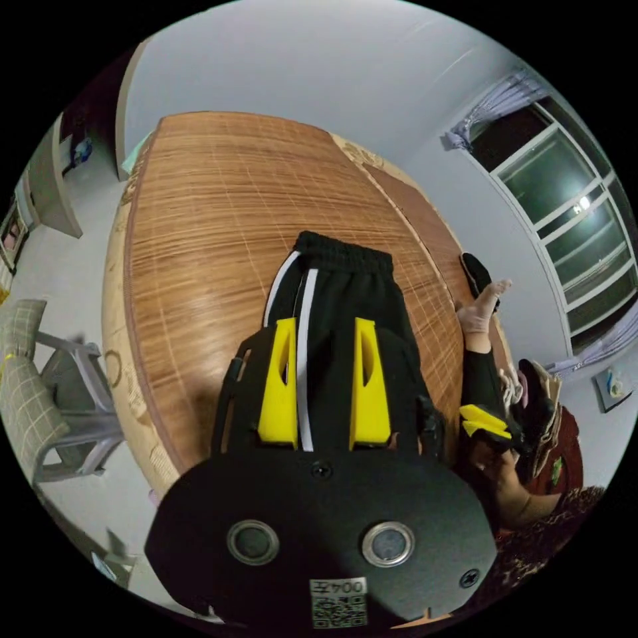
* **the surface at x=463, y=465 camera range:** 0.40 meters
* **straight-line distance the surface at x=445, y=377 to the surface at x=469, y=242:** 1.44 meters
* **more remote of the surface at x=169, y=302 and the surface at x=230, y=184:** the surface at x=230, y=184
